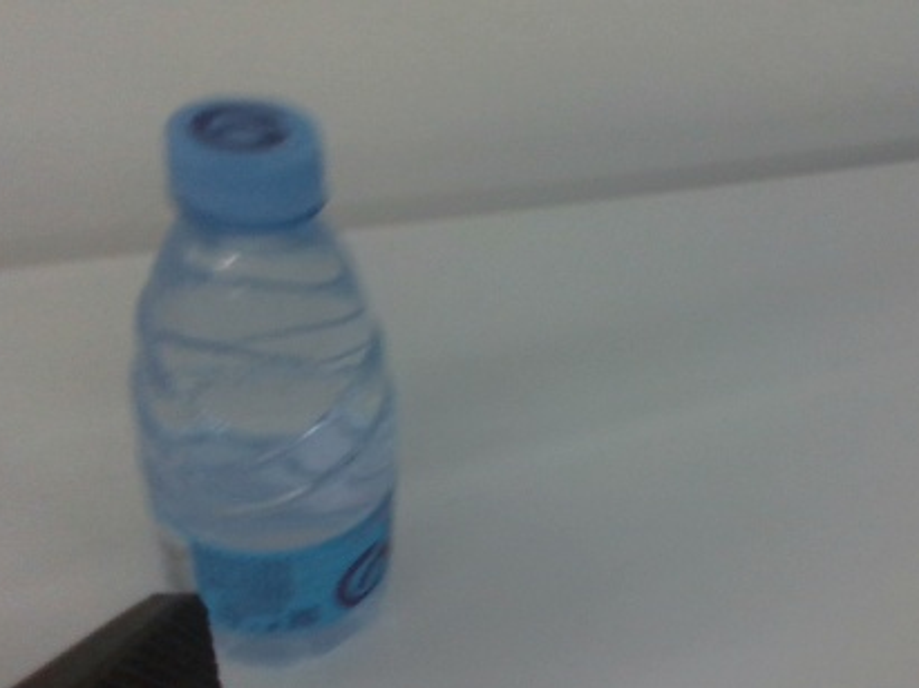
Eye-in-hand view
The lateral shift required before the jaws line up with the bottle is 7.7cm left.
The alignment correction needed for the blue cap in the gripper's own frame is 7.1cm left and 4.4cm up.
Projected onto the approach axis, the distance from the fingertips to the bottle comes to 12.3cm.
